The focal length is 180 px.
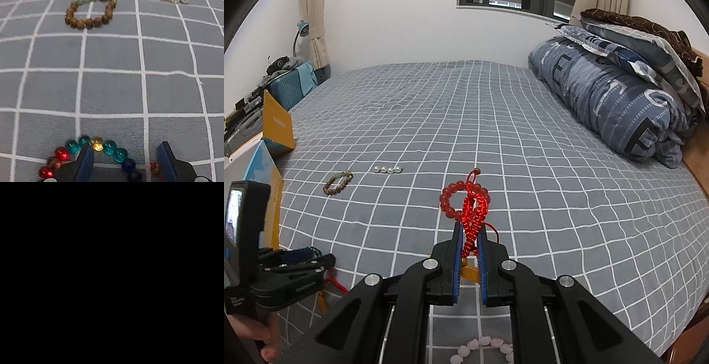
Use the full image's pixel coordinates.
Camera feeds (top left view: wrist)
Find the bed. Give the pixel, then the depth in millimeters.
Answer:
(127, 75), 146 millimeters

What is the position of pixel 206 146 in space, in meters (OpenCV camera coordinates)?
(0.071, 0.041, 0.121)

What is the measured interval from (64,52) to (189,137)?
125 mm

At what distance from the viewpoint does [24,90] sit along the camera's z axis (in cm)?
14.0

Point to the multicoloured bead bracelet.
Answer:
(97, 171)

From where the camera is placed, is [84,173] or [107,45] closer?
[84,173]

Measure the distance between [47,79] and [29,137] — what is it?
4.9 centimetres

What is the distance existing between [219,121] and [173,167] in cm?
7.4

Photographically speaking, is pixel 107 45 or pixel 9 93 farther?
pixel 107 45

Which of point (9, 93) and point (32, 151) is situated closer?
point (32, 151)

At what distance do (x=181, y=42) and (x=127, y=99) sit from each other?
83 mm

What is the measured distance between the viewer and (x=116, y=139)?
0.12 m

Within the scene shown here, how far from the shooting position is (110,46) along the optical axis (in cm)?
15.9

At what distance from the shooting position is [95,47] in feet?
0.52

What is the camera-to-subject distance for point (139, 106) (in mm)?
135

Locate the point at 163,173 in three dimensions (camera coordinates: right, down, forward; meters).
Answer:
(0.029, 0.047, 0.096)

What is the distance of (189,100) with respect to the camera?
5.43 inches

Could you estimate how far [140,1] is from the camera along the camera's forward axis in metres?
0.20

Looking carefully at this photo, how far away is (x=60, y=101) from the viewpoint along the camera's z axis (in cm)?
13.6
